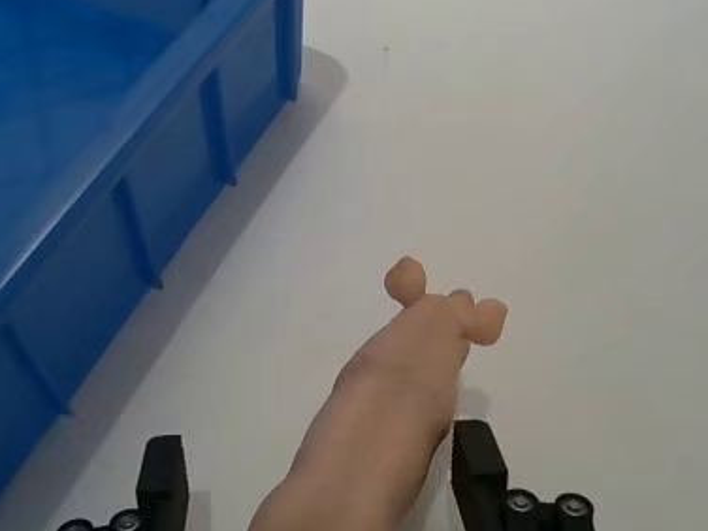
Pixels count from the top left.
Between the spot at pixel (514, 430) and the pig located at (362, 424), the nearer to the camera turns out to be the pig located at (362, 424).
